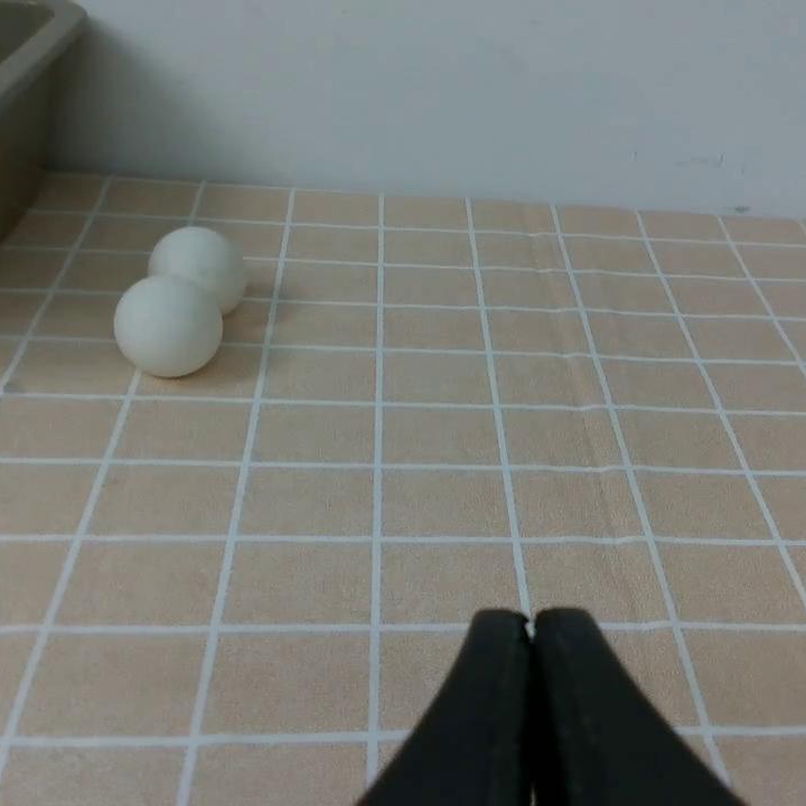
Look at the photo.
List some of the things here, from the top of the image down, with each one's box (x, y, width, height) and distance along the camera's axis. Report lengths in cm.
white ball: [149, 226, 98, 90], 42.5 cm
white ball: [114, 275, 109, 102], 38.9 cm

